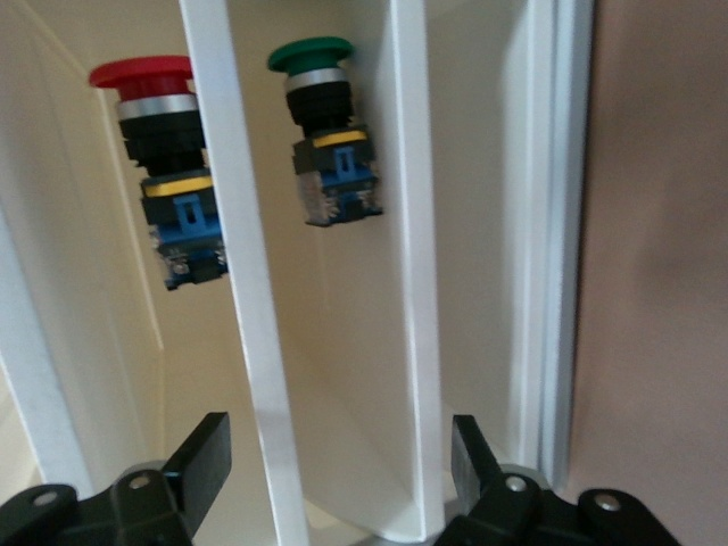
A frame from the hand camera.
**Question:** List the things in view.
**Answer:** two push buttons, a divided container, black gripper fingers

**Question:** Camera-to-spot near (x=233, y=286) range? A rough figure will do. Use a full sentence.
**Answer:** The picture puts the spot near (x=233, y=286) at a depth of 14 cm.

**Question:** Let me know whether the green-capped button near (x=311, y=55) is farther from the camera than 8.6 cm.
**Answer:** yes

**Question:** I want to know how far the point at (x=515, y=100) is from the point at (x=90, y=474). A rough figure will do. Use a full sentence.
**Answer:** The segment joining the point at (x=515, y=100) and the point at (x=90, y=474) has a length of 22 cm.

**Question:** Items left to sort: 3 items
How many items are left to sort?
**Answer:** 3 items

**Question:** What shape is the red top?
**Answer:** round, like a mushroom cap

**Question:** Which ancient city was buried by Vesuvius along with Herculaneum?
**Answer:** Pompeii

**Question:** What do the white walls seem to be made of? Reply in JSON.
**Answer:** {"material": "plastic"}

